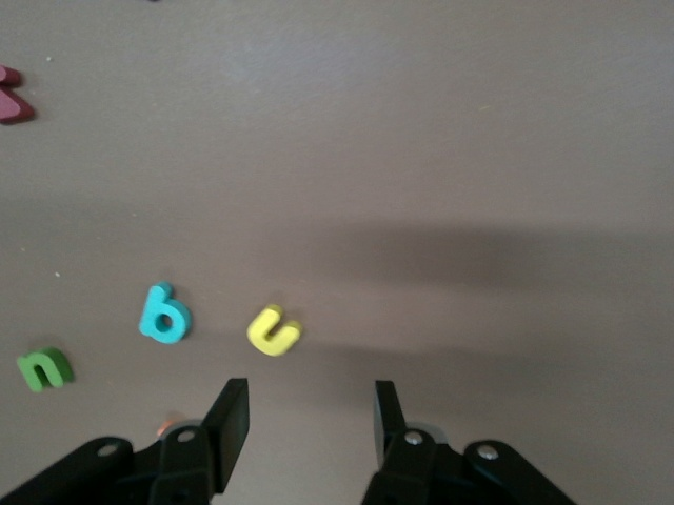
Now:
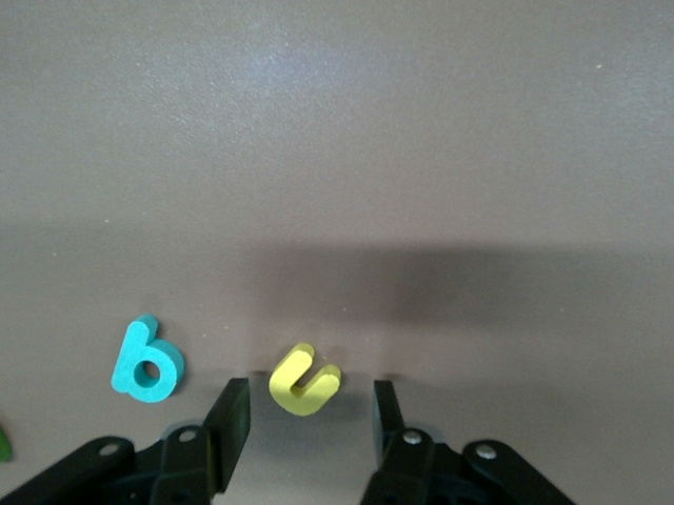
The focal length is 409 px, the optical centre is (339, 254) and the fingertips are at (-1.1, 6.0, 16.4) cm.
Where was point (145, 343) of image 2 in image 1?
[162, 301]
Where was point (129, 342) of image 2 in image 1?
[150, 300]
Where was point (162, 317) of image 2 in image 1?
[176, 282]
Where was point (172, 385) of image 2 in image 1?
[182, 332]
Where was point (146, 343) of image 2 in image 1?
[163, 301]
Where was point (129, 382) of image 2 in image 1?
[151, 328]
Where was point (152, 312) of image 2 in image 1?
[167, 279]
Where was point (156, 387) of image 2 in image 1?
[170, 332]
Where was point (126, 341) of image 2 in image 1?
[148, 299]
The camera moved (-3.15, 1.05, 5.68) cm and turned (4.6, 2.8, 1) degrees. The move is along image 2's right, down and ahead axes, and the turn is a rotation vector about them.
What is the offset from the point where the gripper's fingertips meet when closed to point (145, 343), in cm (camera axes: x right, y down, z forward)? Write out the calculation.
Same point in image 1: (162, 301)
Lens distortion: small
With the camera's turn undone = (162, 301) rotated by (-4.6, -2.8, -1) degrees = (136, 340)
Parallax in x = 136 - 145 = -9 px, too small to triangulate
Depth by eye ≈ 15.6 cm
Right of the camera = (x - centre x) * depth / focal length = (145 - 339) * 15.6 / 409 = -7.4 cm
Down from the camera = (y - centre y) * depth / focal length = (343 - 254) * 15.6 / 409 = 3.4 cm
Offset = (right, down, depth) - fingertips = (-7.4, 3.4, 15.6) - (-1.1, 6.0, 16.4) = (-6.3, -2.6, -0.8) cm
Between the fingers? no
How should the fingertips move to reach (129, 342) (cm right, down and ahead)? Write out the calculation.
Same point in image 1: (150, 300)
Lens distortion: small
With the camera's turn undone = (150, 300) rotated by (-4.6, -2.8, -1) degrees = (124, 339)
Parallax in x = 124 - 129 = -5 px, too small to triangulate
Depth by eye ≈ 15.6 cm
Right of the camera = (x - centre x) * depth / focal length = (129 - 339) * 15.6 / 409 = -8.0 cm
Down from the camera = (y - centre y) * depth / focal length = (342 - 254) * 15.6 / 409 = 3.4 cm
Offset = (right, down, depth) - fingertips = (-8.0, 3.4, 15.6) - (-1.1, 6.0, 16.4) = (-6.9, -2.6, -0.8) cm
Between the fingers? no
